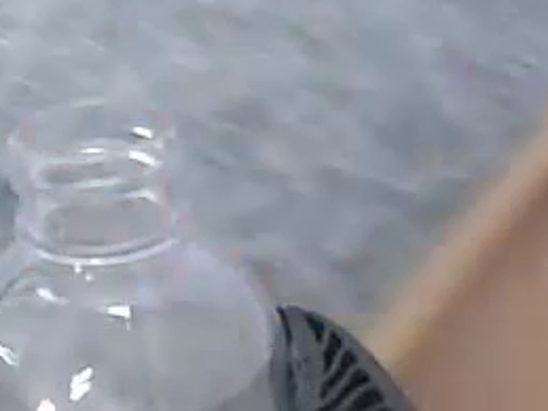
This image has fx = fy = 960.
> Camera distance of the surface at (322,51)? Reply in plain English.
Seen from the camera, the surface at (322,51) lies at a depth of 32.6cm.
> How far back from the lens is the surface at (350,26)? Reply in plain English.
The depth of the surface at (350,26) is 33.2cm.
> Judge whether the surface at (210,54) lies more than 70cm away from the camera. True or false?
False
